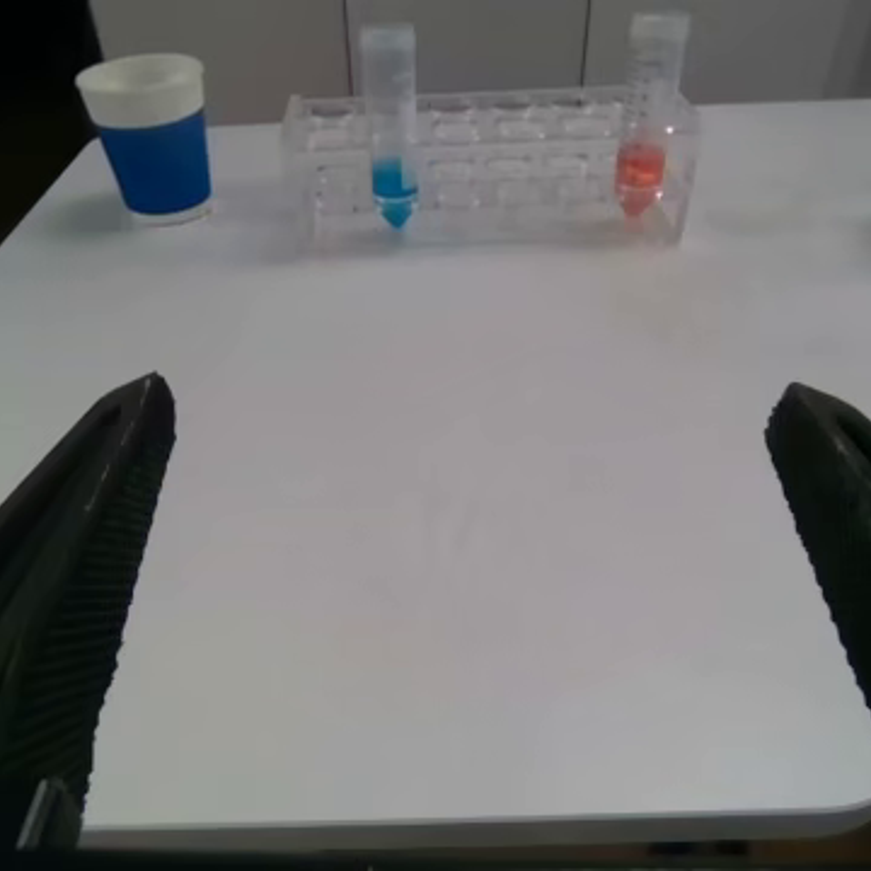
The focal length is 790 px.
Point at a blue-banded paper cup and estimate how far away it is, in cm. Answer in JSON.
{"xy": [139, 88], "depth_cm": 46.2}
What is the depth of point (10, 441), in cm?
35.8
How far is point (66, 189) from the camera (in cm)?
57.6
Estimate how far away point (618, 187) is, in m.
0.46
